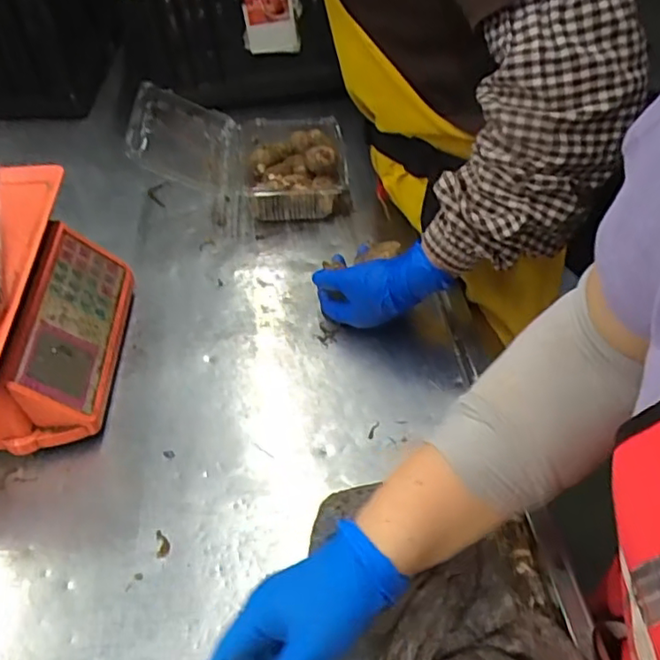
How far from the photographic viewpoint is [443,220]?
1.773 feet

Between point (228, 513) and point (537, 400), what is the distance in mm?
277

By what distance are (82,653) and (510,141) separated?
50.5cm

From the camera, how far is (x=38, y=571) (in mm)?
486

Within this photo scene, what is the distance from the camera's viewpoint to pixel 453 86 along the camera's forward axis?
588 mm

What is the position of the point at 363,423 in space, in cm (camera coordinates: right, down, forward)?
(3.1, 8.8, 57.3)

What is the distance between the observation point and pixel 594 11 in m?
0.43

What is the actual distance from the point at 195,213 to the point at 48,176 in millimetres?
200

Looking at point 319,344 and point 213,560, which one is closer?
point 213,560

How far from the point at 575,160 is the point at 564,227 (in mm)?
65

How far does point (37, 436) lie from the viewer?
534 mm

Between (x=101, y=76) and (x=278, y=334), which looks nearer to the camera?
(x=278, y=334)

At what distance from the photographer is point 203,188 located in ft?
2.50

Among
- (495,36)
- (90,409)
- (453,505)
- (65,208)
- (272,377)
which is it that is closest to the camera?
(453,505)

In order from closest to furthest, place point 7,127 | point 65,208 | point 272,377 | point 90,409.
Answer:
1. point 90,409
2. point 272,377
3. point 65,208
4. point 7,127

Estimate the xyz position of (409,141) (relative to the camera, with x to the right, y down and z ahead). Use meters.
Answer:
(0.086, -0.205, 0.659)

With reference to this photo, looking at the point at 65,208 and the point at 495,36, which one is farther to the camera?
the point at 65,208

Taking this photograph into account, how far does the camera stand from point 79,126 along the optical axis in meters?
0.96

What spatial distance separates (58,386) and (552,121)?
0.46 metres

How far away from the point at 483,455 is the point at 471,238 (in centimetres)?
21.4

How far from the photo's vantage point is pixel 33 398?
509 mm

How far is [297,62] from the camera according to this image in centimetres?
94.7

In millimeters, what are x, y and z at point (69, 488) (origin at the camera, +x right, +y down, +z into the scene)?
(-230, 140, 537)
